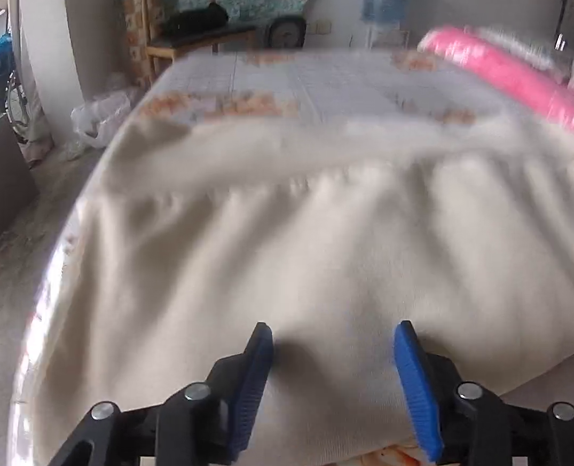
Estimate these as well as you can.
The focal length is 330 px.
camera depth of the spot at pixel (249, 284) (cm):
16.0
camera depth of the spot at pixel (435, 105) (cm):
39.2
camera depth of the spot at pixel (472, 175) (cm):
19.4
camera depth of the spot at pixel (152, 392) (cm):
12.6
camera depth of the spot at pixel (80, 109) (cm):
121.4
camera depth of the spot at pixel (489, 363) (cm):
12.0
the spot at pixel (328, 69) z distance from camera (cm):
49.9
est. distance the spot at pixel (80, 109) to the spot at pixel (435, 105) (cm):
147.4
